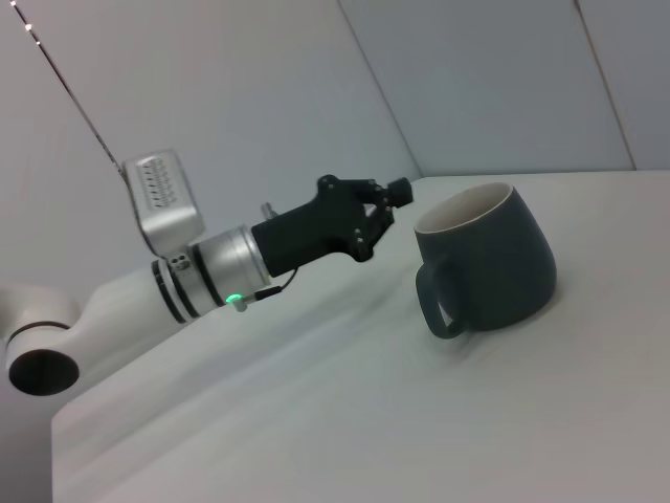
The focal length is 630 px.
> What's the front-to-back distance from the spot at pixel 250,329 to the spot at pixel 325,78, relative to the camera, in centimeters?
19.9 cm.
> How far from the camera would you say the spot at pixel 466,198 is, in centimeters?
50.8 cm.
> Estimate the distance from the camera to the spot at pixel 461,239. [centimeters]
45.1 cm.
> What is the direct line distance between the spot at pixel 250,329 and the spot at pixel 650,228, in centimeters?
42.1 cm.
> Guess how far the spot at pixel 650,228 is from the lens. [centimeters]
50.2 cm.
